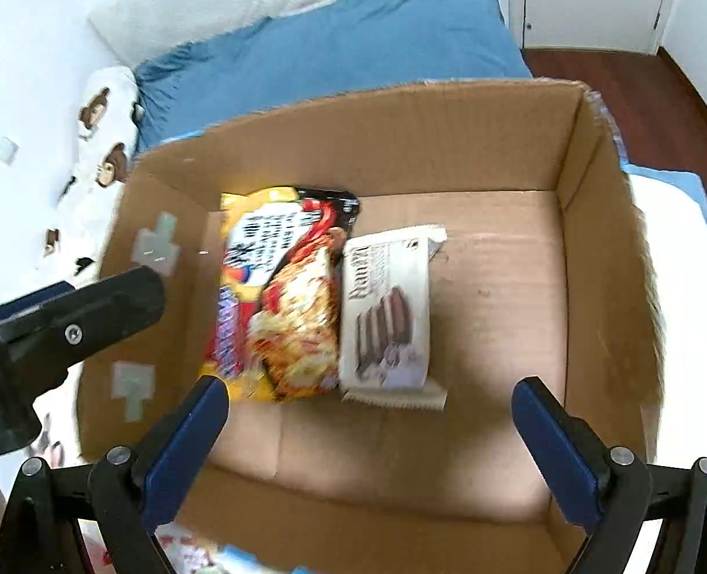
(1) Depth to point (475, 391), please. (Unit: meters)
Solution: 0.215 m
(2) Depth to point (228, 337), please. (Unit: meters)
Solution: 0.243 m
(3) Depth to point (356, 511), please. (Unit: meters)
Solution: 0.208 m
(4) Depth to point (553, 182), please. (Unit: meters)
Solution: 0.219 m
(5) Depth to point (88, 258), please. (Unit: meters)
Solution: 0.860 m
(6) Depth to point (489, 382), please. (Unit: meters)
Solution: 0.213 m
